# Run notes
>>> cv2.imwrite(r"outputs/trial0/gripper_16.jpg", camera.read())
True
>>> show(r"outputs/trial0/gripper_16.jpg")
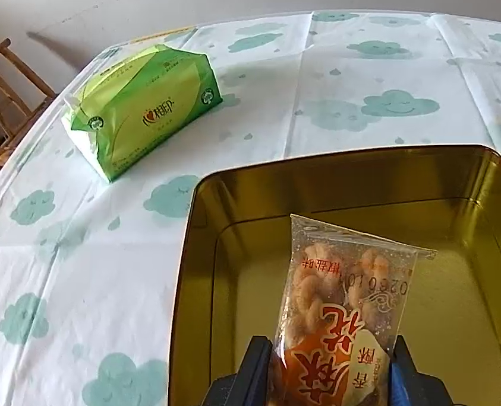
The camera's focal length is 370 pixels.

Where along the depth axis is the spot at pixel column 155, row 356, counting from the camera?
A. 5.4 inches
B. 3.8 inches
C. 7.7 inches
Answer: C.
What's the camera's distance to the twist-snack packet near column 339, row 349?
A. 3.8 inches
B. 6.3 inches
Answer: A.
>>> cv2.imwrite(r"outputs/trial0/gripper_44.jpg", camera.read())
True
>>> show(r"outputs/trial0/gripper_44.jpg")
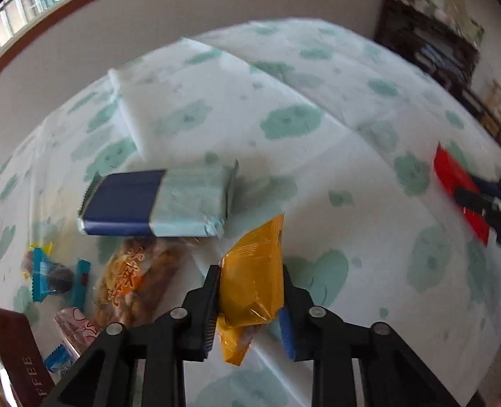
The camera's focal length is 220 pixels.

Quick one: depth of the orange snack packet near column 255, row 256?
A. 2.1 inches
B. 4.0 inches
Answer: B.
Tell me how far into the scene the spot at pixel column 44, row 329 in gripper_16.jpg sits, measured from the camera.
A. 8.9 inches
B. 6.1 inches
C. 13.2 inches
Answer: A.
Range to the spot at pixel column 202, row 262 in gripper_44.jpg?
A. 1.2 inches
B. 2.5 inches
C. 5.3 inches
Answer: C.
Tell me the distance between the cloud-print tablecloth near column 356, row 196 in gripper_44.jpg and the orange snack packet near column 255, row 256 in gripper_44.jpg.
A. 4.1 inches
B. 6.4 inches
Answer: A.
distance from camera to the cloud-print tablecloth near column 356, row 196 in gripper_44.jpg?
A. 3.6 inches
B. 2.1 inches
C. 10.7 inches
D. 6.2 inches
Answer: D.
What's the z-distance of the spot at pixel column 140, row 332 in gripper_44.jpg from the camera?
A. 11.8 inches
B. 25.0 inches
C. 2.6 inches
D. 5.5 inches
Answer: C.
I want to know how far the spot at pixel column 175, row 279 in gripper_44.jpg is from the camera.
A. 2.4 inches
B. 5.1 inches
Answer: B.
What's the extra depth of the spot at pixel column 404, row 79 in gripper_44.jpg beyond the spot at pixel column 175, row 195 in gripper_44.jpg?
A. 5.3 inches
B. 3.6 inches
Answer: A.
